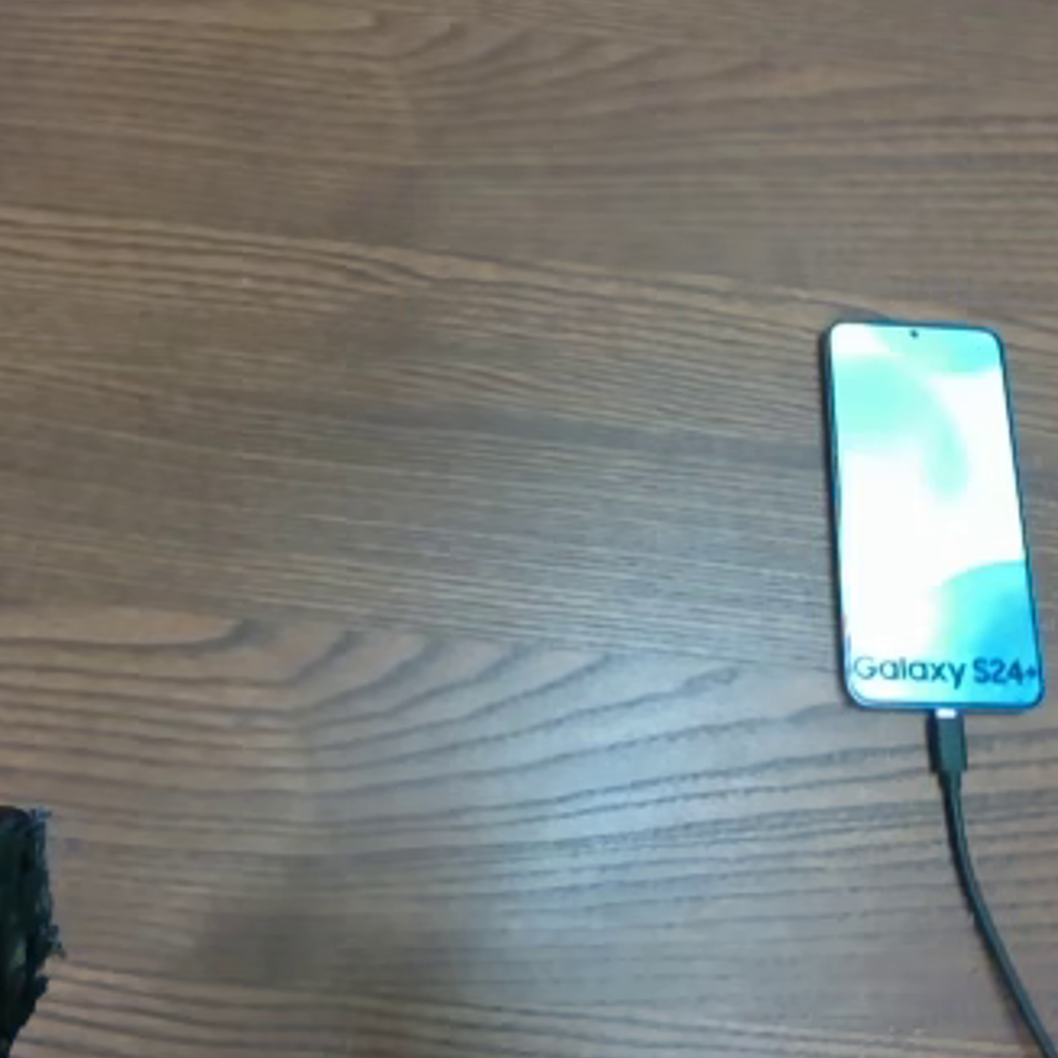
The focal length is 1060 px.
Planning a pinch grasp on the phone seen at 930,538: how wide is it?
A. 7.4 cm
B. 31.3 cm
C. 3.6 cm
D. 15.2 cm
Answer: A. 7.4 cm
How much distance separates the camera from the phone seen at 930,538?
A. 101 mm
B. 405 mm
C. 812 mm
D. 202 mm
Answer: B. 405 mm
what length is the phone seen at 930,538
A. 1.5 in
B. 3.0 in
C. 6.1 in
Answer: C. 6.1 in
